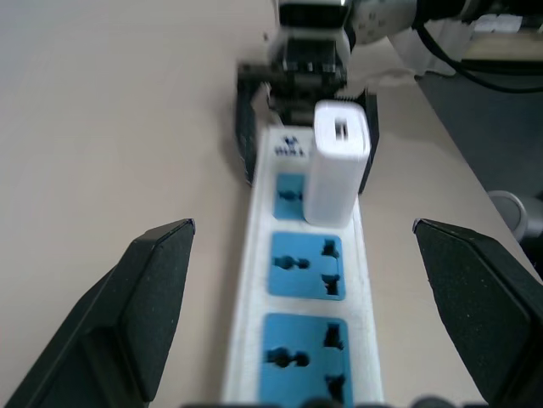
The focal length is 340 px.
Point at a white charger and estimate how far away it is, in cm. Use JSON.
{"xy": [342, 144], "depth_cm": 13.7}
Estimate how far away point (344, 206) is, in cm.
15.4
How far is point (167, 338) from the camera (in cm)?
8.0
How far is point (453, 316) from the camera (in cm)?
8.3
